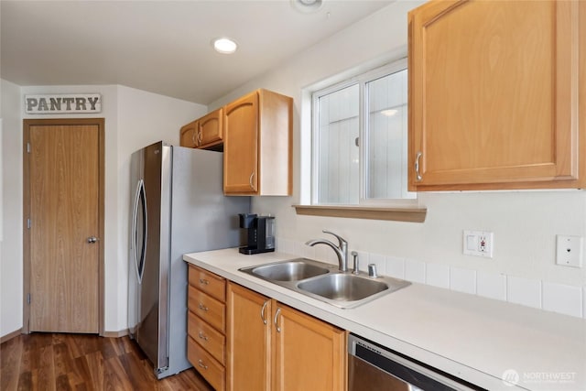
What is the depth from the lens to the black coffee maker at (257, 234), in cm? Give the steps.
Edges: (256, 214), (256, 253)
Actual size across the line of sight: about 29.7 cm
Apparent size = 253 - 214 = 39 px
Focal length: about 290 px
Depth = focal length * actual size / apparent size = 290 * 29.7 / 39 = 220.8 cm
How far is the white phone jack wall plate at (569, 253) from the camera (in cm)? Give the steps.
Edges: (569, 235), (569, 267)
Actual size across the line of sight: about 11.2 cm
Apparent size = 267 - 235 = 32 px
Depth = focal length * actual size / apparent size = 290 * 11.2 / 32 = 101.5 cm
